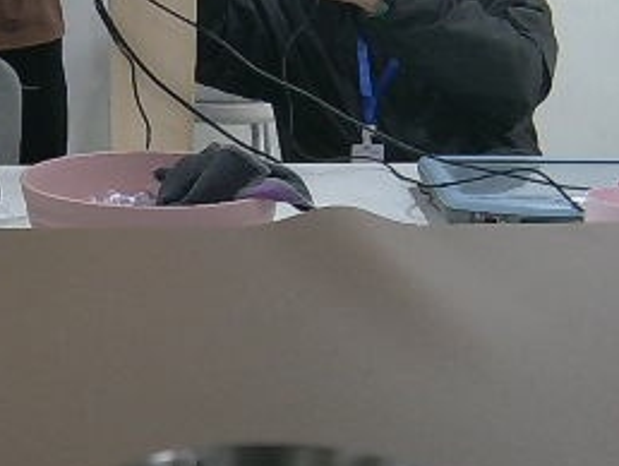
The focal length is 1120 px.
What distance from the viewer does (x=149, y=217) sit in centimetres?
74.4

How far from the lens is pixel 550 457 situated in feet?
1.315

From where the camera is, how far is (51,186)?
86.9 centimetres

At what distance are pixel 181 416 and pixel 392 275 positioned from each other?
218mm

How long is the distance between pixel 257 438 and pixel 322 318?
13.7cm

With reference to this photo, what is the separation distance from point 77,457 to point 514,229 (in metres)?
0.401

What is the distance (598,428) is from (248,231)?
29.1 cm

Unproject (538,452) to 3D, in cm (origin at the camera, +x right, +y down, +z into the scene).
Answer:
(8.0, 7.8, 40.4)

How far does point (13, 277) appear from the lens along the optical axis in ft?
1.842

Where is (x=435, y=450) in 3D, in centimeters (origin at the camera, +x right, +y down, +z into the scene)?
(4.4, 7.7, 40.0)

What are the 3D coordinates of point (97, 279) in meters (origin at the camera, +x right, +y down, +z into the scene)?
(-0.109, 0.024, 0.565)

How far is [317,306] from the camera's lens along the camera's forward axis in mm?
544

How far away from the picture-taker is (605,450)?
0.411m

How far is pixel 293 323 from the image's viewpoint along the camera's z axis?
1.703ft

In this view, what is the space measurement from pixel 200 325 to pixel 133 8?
2.604 feet

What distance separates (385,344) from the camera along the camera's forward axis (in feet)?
1.636

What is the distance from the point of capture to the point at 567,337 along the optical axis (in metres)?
0.524
